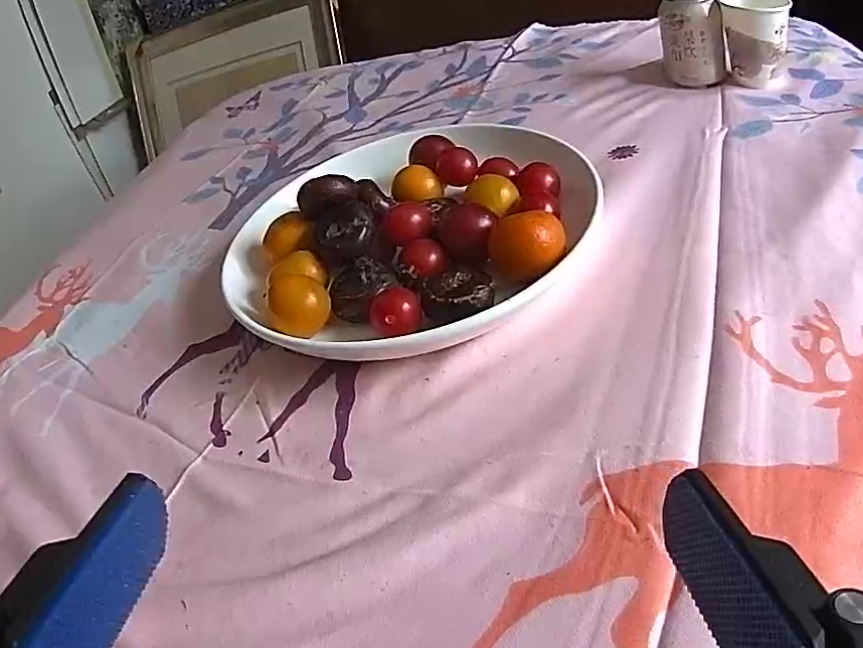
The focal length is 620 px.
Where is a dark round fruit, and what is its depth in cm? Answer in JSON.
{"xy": [461, 292], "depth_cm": 33.4}
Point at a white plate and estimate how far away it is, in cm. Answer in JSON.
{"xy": [376, 160], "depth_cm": 50.0}
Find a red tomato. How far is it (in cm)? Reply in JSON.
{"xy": [393, 310], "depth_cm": 33.4}
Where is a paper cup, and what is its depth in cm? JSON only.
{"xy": [751, 14], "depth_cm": 45.7}
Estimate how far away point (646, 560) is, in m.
0.213
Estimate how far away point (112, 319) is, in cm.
46.8
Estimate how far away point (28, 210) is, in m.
1.338
